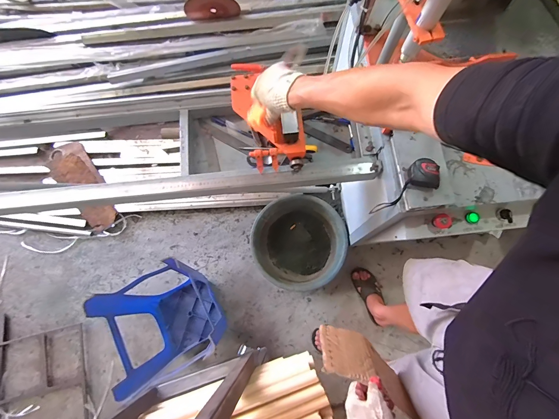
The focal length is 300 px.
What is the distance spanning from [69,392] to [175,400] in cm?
73.3

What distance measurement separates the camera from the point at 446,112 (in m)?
0.300

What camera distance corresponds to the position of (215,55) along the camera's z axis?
1449mm

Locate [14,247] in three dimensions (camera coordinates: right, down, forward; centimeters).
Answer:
(-123.3, 17.8, 139.0)

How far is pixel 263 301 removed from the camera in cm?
133.9

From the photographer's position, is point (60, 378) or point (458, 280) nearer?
point (458, 280)

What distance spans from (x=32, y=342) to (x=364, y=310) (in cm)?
146.2

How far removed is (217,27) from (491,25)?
1.150 metres

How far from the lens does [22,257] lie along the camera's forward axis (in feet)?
4.553

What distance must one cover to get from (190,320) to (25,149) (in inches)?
46.65

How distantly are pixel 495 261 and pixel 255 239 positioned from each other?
1.040m

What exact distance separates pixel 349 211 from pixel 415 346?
63.6 cm

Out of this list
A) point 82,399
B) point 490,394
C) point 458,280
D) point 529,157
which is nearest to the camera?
point 529,157

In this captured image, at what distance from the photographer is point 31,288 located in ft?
4.474

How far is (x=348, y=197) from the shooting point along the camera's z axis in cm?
125.1

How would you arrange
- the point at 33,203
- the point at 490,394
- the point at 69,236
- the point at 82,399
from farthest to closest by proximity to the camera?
the point at 69,236
the point at 82,399
the point at 33,203
the point at 490,394

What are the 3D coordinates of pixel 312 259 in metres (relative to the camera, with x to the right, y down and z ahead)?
(0.152, 0.232, 1.374)

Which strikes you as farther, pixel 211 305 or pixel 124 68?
pixel 124 68

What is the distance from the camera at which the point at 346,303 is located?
1.325 meters

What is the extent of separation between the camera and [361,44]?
828 mm

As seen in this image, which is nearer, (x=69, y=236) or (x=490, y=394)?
(x=490, y=394)

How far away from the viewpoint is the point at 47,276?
138.0 centimetres

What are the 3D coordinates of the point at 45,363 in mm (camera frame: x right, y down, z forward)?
(-1007, 665, 1286)
